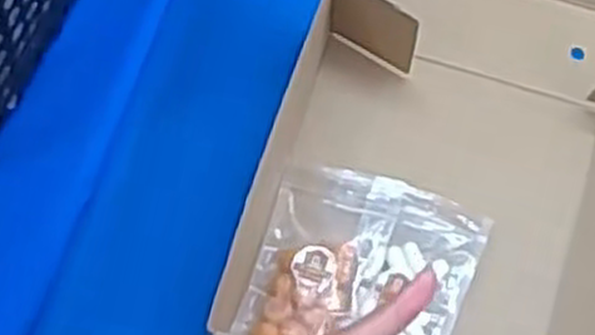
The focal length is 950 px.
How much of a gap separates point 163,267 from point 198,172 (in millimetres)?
91

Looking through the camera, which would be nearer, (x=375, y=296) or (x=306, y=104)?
(x=375, y=296)

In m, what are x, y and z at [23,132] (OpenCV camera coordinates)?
(-0.220, -0.028, 0.755)

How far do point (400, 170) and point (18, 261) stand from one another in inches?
12.43

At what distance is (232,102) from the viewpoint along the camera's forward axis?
814 mm

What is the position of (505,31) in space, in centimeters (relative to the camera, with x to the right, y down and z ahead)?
(18.5, -12.1, 85.2)

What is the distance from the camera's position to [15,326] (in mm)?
710

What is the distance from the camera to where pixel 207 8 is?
82.8cm

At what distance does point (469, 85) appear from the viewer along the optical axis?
821 millimetres

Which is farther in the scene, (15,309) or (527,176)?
(527,176)

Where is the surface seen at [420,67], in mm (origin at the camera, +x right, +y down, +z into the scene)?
(106, -86, 821)

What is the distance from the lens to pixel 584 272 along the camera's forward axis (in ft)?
2.481

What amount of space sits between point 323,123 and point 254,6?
12.6cm

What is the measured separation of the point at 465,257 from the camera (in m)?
0.737

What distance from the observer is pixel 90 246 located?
738mm

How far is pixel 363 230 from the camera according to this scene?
0.743 m

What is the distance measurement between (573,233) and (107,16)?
0.423 m

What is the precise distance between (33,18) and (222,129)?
7.26 inches

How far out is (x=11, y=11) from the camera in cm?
66.6

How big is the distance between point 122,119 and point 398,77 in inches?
9.33

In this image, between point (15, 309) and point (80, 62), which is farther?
point (80, 62)
